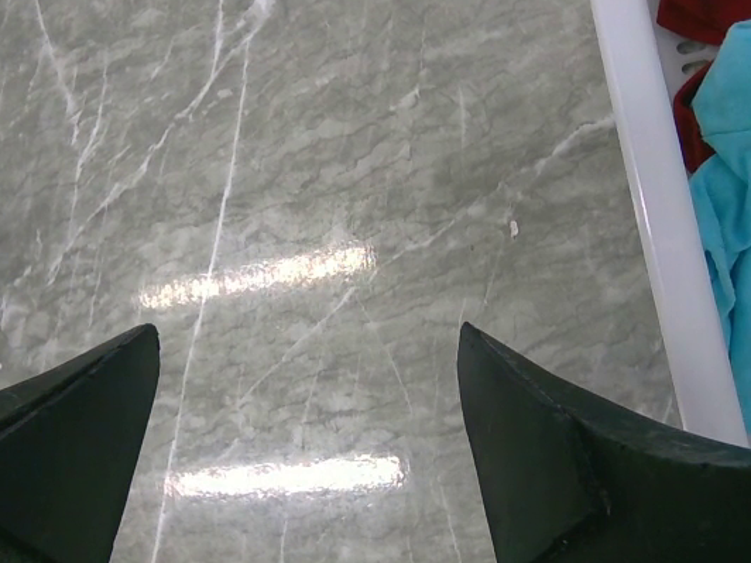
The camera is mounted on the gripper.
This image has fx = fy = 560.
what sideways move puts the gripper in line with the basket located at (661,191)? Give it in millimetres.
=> right by 99 mm
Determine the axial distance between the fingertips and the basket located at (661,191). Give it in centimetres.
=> 3 cm
